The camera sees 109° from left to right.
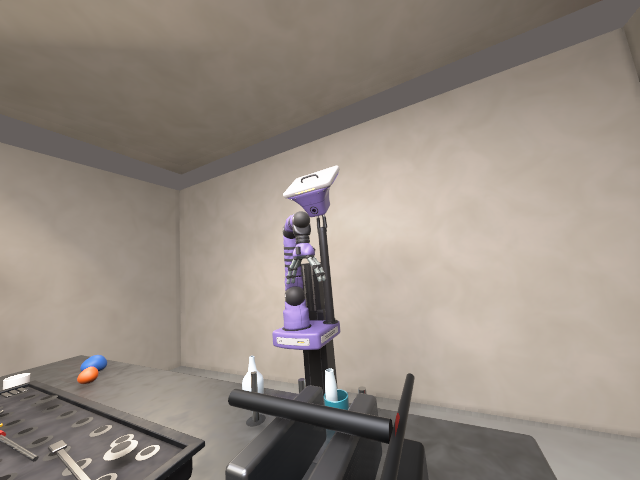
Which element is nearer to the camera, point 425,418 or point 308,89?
point 425,418

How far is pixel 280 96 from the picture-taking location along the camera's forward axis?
242.4 cm

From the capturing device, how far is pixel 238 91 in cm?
231.0

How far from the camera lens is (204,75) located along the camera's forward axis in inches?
82.48

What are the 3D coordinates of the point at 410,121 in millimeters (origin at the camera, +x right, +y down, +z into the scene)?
(866, -1134, 2210)

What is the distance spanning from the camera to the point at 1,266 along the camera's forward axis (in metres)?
2.13

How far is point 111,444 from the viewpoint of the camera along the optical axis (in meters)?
0.58

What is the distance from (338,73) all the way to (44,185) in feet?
10.69

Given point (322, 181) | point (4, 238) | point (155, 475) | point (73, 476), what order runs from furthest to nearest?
1. point (4, 238)
2. point (322, 181)
3. point (73, 476)
4. point (155, 475)

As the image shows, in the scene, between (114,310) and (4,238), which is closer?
(4,238)

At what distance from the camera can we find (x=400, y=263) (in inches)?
84.71

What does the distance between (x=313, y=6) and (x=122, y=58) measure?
5.198ft

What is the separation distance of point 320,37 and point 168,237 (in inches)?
128.19

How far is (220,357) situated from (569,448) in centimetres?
331.4

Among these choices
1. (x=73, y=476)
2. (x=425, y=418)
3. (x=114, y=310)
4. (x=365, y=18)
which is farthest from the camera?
(x=114, y=310)

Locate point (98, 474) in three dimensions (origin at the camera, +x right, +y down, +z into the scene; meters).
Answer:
(-0.471, 0.499, 0.491)

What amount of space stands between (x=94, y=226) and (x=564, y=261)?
15.057ft

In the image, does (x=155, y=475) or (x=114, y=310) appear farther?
(x=114, y=310)

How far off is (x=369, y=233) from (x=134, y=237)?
310.0 cm

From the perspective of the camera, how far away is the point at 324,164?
8.511 ft

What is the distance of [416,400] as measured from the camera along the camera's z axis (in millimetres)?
2006

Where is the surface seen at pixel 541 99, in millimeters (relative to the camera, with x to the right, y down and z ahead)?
(1710, -1084, 1782)

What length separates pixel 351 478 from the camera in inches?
11.83
